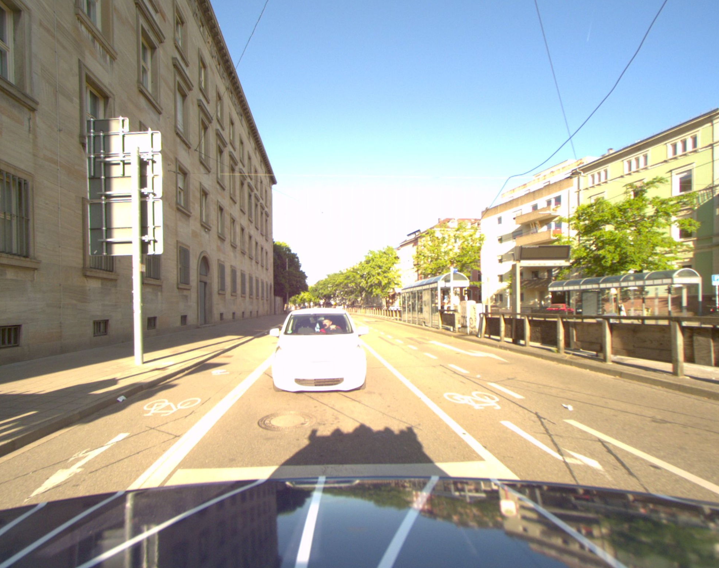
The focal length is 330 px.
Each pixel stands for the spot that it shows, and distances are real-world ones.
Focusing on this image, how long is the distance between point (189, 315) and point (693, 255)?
39002 millimetres

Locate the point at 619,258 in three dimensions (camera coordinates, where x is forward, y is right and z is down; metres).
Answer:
(31.38, 21.75, -2.05)

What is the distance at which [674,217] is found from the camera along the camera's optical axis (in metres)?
32.3

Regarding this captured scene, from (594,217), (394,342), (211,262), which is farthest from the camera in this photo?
(594,217)

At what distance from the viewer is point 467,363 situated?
29.5ft

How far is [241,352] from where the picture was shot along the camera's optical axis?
11585 millimetres

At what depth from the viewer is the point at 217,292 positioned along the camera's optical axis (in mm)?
22337

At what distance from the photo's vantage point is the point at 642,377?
687 cm

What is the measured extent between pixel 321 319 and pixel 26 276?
7581mm

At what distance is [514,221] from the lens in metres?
48.7

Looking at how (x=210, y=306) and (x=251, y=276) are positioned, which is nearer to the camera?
(x=210, y=306)

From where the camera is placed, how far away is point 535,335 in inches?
406

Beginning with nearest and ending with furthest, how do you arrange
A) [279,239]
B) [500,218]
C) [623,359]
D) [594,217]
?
1. [623,359]
2. [594,217]
3. [500,218]
4. [279,239]

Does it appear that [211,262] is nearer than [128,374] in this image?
No

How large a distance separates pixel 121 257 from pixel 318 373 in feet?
21.6

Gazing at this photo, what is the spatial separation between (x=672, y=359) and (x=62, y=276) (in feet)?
46.4

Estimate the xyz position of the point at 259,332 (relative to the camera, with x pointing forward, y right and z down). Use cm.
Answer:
(1929, -607, 289)

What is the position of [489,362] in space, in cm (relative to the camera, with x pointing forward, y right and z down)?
(920, 338, 210)

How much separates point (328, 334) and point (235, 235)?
2357 cm

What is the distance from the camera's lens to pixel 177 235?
16325mm

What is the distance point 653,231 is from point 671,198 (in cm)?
451

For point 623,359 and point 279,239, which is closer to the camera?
point 623,359

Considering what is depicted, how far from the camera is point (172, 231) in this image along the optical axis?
1577cm
